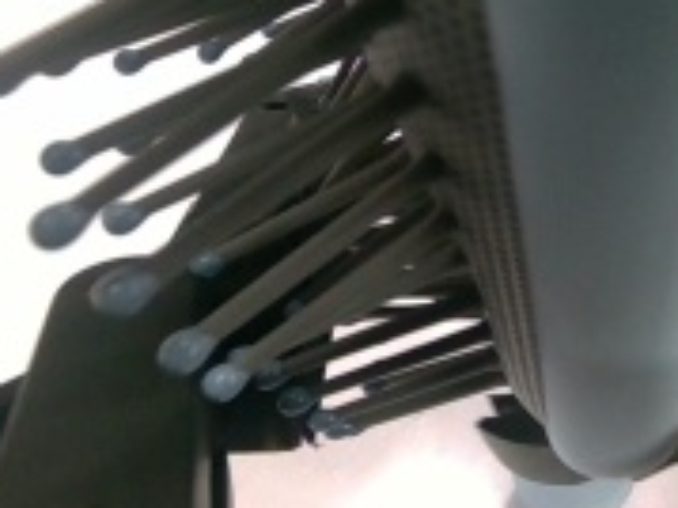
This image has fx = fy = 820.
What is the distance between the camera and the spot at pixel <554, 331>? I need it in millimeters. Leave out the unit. 70
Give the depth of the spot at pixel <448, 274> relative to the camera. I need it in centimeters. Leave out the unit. 7.7
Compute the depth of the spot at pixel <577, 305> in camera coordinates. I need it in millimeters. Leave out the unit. 66
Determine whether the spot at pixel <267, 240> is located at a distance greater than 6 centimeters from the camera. Yes.
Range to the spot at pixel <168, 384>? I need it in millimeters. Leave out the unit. 71
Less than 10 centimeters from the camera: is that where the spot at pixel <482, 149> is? Yes.
